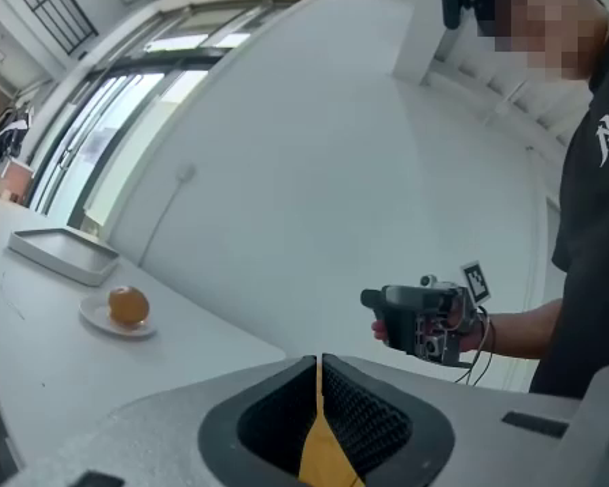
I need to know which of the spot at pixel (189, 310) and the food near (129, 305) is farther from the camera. the spot at pixel (189, 310)
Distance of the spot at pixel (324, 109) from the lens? 1.030 metres
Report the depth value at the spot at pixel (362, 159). 0.944 metres
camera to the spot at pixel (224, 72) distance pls 1.149 metres
